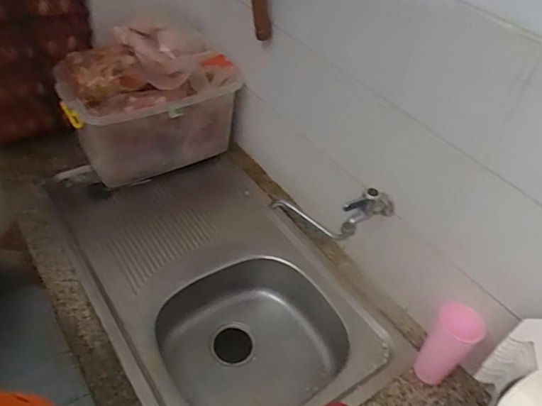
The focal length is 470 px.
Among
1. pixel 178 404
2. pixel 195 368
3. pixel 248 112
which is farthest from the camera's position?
pixel 248 112

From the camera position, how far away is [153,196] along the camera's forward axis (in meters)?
1.271

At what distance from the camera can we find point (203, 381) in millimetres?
1037

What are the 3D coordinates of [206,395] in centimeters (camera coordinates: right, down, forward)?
(-14.0, 42.1, 102.4)

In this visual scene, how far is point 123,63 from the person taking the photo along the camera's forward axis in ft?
3.705

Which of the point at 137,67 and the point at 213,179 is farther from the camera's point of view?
the point at 213,179

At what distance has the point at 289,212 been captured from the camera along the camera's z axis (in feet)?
3.769

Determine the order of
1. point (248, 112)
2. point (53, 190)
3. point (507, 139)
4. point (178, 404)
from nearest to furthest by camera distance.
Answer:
point (507, 139) → point (178, 404) → point (53, 190) → point (248, 112)

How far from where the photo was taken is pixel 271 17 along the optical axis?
3.442 ft

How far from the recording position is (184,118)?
1.178m

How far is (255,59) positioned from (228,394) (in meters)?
0.796

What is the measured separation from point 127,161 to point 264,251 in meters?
0.422

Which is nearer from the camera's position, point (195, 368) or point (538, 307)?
point (538, 307)

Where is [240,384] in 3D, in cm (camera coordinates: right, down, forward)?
(-6.8, 40.7, 105.1)

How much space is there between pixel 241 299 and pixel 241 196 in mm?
285

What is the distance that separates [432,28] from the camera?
0.954 metres

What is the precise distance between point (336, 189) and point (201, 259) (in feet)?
1.479

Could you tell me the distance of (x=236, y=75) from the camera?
1200 mm

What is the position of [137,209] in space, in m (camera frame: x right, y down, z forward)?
(-0.340, 0.015, 1.191)

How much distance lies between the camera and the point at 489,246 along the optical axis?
830 millimetres

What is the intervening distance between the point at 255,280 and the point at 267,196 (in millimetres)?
236

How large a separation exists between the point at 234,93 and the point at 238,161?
0.205 meters
